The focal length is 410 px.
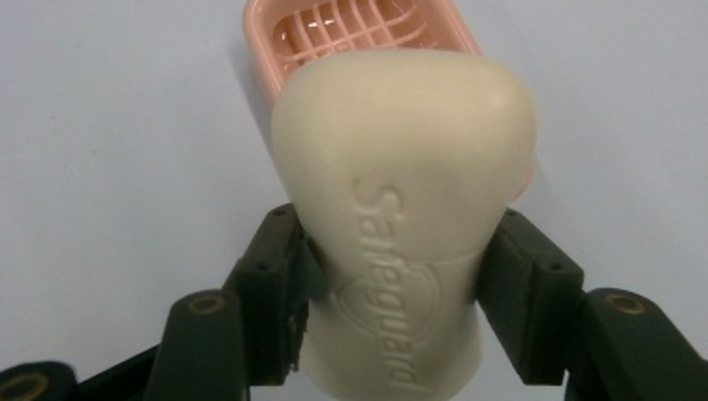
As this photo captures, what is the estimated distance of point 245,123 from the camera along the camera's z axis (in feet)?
0.601

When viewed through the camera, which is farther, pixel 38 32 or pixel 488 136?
pixel 38 32

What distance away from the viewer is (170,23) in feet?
0.624

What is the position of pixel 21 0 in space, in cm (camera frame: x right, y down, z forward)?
(-15.2, -9.1, 18.7)

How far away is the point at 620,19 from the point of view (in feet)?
0.693

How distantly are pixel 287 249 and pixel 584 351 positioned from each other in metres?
0.055

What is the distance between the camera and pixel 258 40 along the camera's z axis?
0.521ft

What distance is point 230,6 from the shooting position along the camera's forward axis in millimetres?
194

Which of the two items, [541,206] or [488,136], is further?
[541,206]

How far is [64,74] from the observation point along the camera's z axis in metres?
0.181

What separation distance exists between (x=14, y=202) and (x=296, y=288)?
157mm

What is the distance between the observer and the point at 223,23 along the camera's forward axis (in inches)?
7.56

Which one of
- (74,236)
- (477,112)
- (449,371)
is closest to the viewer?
(477,112)

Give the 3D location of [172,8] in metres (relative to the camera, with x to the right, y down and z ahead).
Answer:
(-0.085, -0.090, 0.192)

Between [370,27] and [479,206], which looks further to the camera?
[370,27]

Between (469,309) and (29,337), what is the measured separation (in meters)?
0.171

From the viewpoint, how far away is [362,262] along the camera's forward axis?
8.3cm

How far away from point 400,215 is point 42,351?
0.164m

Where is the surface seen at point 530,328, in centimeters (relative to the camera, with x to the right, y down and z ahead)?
(3.2, 2.3, 7.4)

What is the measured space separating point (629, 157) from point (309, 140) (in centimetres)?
18.6

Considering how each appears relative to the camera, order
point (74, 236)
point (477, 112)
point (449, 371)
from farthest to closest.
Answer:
point (74, 236)
point (449, 371)
point (477, 112)

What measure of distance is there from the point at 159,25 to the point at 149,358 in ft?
0.568

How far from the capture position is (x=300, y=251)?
86mm
